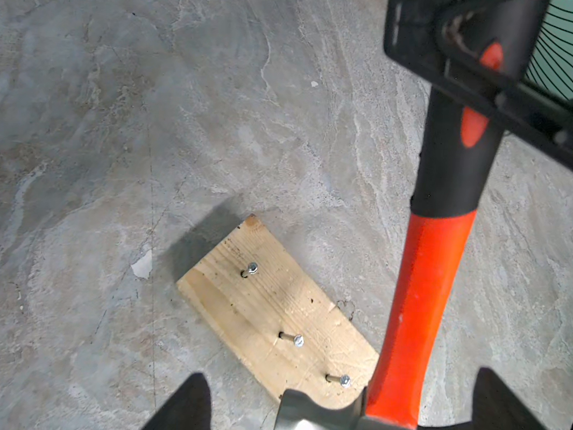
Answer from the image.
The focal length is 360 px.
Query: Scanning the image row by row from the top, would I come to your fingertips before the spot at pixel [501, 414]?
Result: Yes
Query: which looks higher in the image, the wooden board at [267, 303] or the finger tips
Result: The wooden board at [267, 303]
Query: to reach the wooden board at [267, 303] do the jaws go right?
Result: No
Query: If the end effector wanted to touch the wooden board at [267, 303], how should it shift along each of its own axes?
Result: Left by 57 millimetres, down by 122 millimetres and forward by 149 millimetres
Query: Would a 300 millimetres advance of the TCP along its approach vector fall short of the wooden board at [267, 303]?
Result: No
